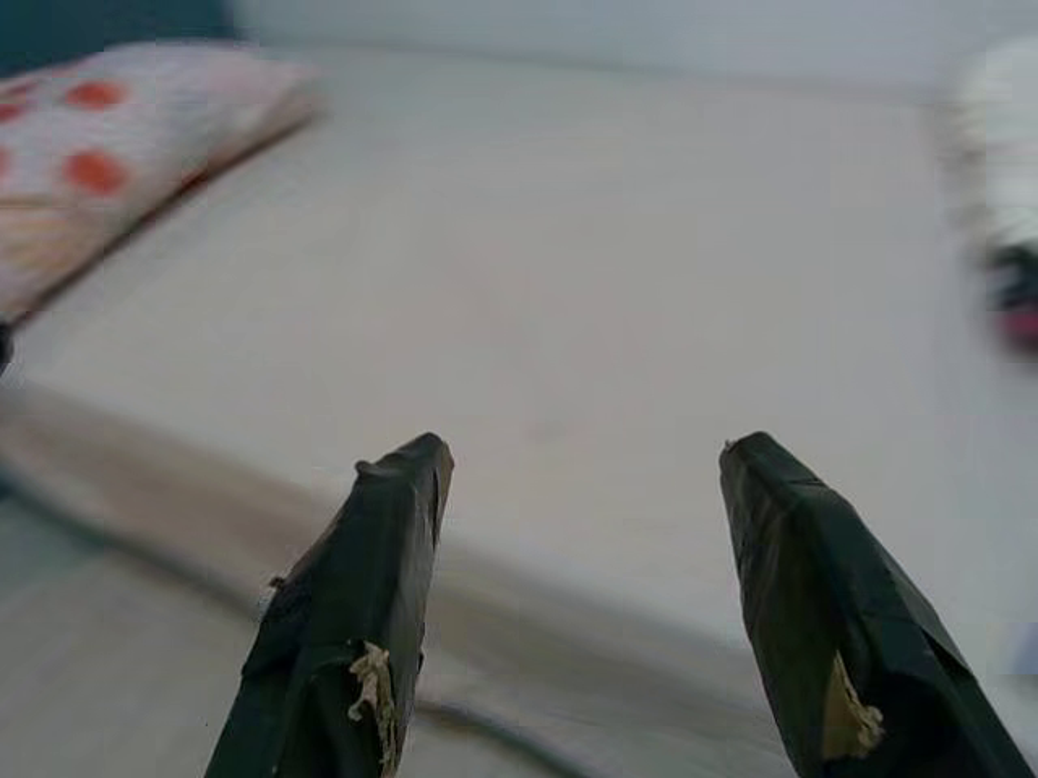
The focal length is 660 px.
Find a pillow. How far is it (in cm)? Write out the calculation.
Pixel: (156, 128)
Edge pixels: (66, 65), (161, 201)
Size in pixels = sqrt((161 - 66)^2 + (201 - 65)^2) = 166 px
Actual size: about 20.9 cm
Depth = focal length * actual size / size in pixels = 660 * 20.9 / 166 = 83.1 cm
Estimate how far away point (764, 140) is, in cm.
81.3
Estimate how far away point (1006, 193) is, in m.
0.614
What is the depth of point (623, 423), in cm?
50.4
